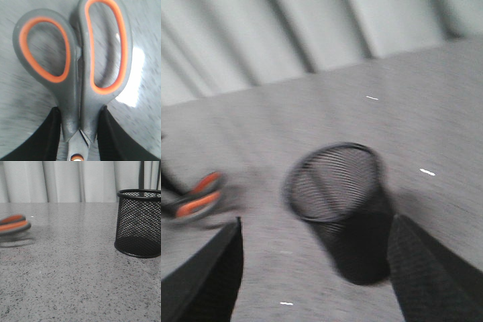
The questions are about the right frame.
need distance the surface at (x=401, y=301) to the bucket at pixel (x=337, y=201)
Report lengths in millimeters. 233
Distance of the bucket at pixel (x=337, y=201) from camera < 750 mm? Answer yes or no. Yes.
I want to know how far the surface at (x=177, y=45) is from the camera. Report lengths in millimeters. 752
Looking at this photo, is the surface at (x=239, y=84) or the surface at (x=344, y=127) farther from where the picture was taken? surface at (x=239, y=84)
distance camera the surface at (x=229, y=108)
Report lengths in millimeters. 749
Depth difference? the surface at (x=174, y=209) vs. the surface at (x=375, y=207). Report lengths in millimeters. 185
